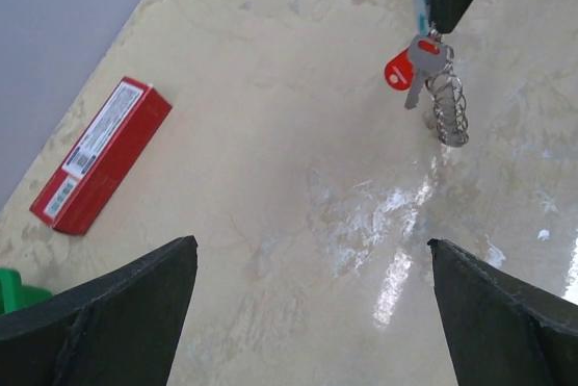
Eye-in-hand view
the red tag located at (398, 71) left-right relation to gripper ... right
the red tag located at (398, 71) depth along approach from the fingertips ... 6.3 inches
